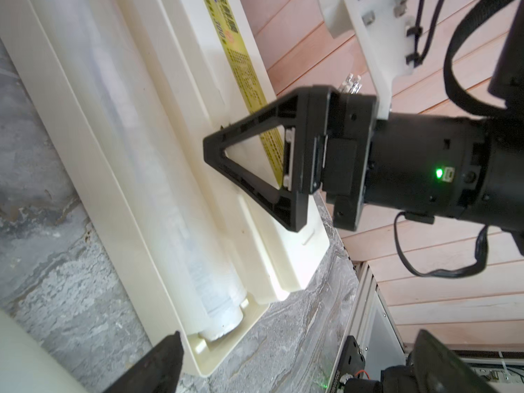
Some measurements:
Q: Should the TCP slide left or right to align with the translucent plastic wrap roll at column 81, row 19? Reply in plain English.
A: With the gripper as reference, the translucent plastic wrap roll sits to the left.
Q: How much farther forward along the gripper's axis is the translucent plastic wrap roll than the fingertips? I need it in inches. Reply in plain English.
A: Only counting the approach direction, the translucent plastic wrap roll is forward of the fingertip plane by 4.6 in.
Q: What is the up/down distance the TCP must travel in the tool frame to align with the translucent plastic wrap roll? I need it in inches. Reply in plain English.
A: The up/down move of the end effector in its own frame that lines it up with the translucent plastic wrap roll is 4.7 in up.
